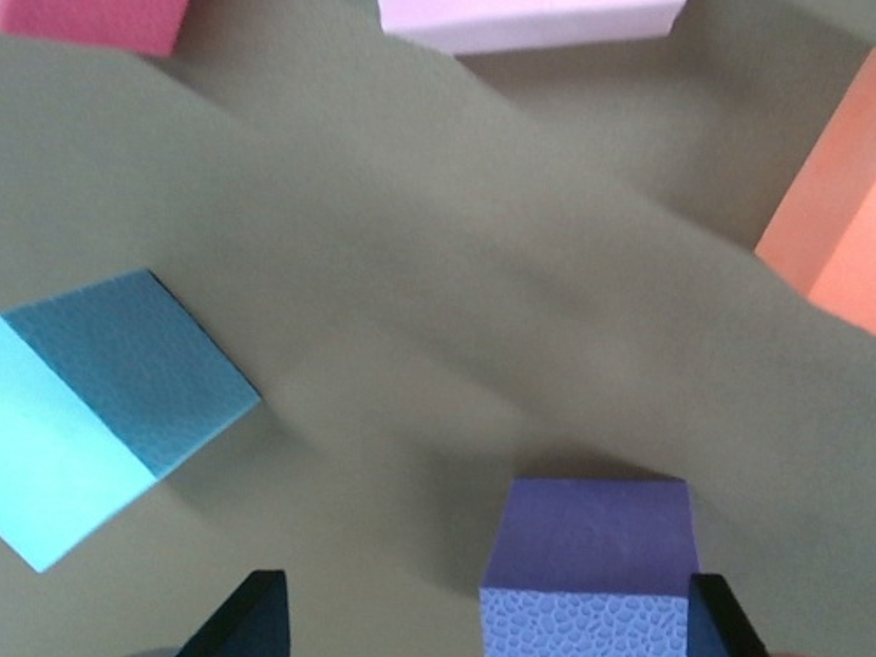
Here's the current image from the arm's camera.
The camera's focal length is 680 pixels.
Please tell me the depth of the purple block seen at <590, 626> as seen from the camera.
~182 millimetres
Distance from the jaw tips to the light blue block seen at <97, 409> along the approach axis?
~24 millimetres
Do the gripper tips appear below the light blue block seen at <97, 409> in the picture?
yes
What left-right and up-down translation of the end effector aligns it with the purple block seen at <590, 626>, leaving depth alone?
26 millimetres right; 12 millimetres down
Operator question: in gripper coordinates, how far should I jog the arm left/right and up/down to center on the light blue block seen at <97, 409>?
109 millimetres left; 45 millimetres up
